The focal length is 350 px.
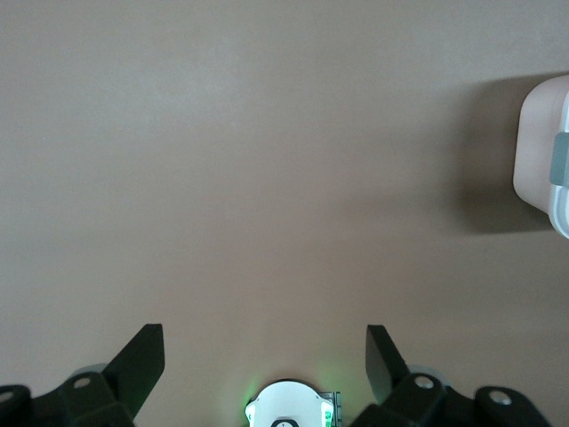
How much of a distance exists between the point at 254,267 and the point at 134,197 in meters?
0.251

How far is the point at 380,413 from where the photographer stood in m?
0.085

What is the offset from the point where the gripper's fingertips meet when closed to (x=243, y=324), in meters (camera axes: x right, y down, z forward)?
(-0.076, 0.147, 0.510)

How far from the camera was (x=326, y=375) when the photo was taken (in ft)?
2.276

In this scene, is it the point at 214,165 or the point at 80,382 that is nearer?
the point at 80,382

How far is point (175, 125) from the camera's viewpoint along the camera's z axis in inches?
22.71

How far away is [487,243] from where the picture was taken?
59.4cm

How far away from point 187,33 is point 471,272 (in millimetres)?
626

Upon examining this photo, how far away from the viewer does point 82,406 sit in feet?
0.306

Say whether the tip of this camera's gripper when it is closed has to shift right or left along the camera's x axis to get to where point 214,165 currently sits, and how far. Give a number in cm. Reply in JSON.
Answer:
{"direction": "left", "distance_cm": 11.4}

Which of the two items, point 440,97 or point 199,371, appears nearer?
point 440,97

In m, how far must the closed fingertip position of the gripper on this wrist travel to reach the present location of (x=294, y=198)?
0.443

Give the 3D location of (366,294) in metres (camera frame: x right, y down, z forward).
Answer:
(0.147, 0.142, 0.636)

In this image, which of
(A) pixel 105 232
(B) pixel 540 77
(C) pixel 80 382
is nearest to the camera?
(C) pixel 80 382

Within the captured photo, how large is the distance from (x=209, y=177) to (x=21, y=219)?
0.376 metres

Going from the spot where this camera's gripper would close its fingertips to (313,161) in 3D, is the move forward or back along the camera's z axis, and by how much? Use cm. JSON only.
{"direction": "forward", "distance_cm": 41.2}

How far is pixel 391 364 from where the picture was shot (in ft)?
0.386

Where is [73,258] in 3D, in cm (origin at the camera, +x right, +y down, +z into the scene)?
(-41.3, 7.9, 65.9)

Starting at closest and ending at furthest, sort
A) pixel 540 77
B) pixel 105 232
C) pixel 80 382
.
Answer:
1. pixel 80 382
2. pixel 540 77
3. pixel 105 232

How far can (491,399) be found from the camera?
95 mm

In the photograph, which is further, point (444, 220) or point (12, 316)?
point (12, 316)

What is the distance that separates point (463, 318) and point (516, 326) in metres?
0.098

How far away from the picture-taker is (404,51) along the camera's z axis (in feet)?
1.707

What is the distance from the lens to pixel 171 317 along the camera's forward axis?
0.680 meters

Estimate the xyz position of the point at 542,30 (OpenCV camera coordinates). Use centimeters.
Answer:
(37.3, -27.2, 50.0)

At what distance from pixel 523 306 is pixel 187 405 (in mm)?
700

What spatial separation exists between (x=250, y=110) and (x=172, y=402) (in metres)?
0.629
